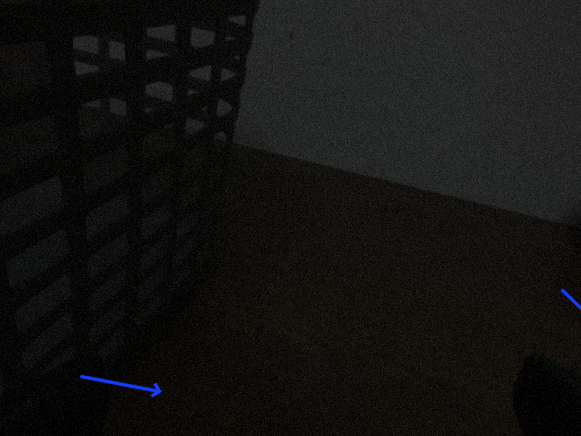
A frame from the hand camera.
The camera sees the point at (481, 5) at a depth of 492 millimetres.
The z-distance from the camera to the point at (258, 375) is 300 millimetres.
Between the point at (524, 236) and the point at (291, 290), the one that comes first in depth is the point at (291, 290).
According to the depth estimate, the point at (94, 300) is 208 millimetres from the camera.
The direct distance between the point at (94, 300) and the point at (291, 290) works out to 200 millimetres.
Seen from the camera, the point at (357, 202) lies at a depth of 544 millimetres.
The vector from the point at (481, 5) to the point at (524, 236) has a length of 282 millimetres.
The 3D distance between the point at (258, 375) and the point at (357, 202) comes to 297 millimetres.
